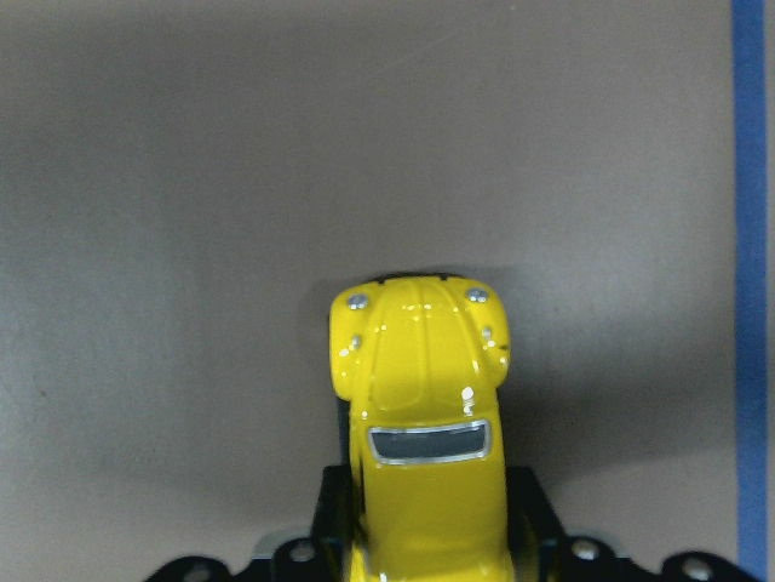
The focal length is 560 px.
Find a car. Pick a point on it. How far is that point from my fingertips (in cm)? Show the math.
Where the fingertips would meet: at (433, 494), depth: about 16.0 cm
Car: at (419, 420), depth: about 13.6 cm
Forward = object depth - fingertip depth = 13.6 - 16.0 = -2.4 cm
Right of the fingertips: about -0.5 cm
Down from the fingertips: about -2.7 cm
Distance = sqrt(forward^2 + right^2 + down^2) = sqrt((-2.4)^2 + (-0.5)^2 + (-2.7)^2) = 3.6 cm
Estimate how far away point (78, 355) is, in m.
0.164
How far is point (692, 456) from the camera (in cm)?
17.9
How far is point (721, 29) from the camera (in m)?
0.165
